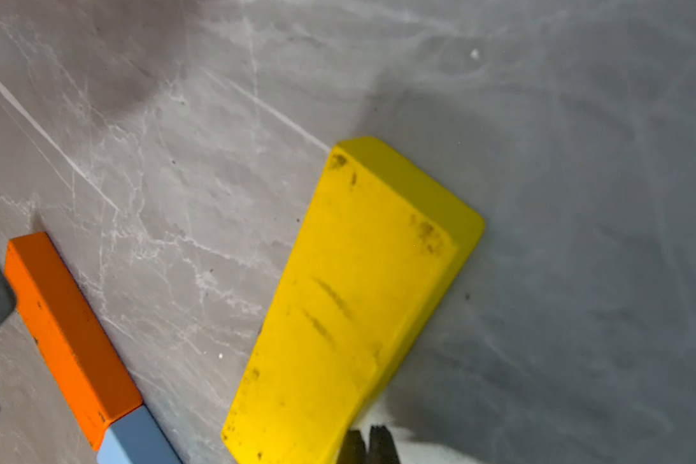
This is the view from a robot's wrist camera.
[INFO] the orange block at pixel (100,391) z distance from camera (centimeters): 16.7
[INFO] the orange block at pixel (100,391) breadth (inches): 1.1
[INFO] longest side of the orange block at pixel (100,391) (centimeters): 8.7
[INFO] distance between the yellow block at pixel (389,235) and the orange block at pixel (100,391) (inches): 6.1
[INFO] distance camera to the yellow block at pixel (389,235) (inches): 3.0
